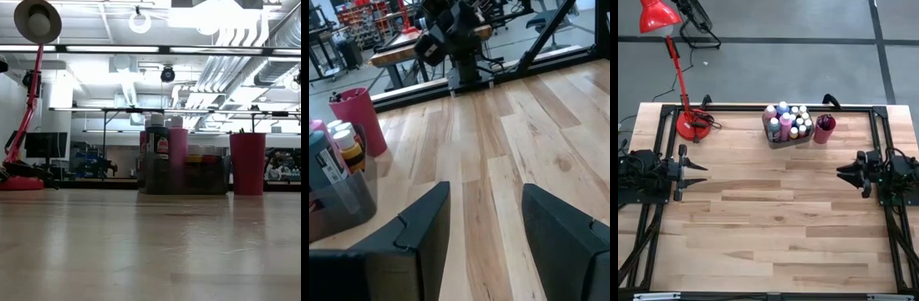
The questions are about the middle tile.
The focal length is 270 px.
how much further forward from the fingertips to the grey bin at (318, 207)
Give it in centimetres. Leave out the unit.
21.8
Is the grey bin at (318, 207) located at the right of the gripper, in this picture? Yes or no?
No
